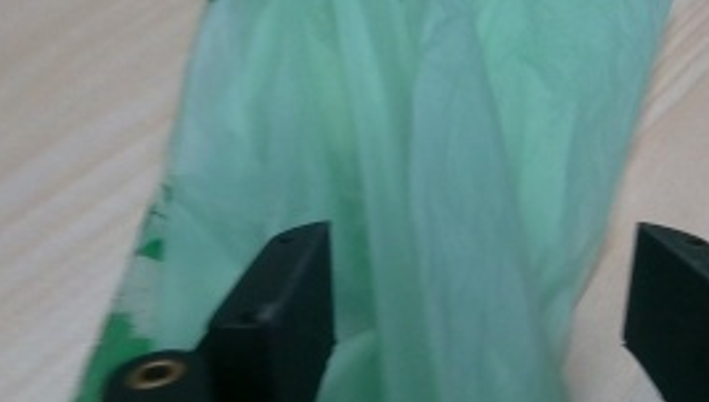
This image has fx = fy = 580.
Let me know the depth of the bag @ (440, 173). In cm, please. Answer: The depth is 13.7 centimeters.
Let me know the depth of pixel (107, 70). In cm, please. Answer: The depth is 17.2 centimeters.
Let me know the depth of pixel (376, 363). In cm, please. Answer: The depth is 10.7 centimeters.
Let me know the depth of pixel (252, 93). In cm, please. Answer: The depth is 15.6 centimeters.
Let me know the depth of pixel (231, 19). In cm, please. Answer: The depth is 17.3 centimeters.
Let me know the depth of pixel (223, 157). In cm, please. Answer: The depth is 14.2 centimeters.
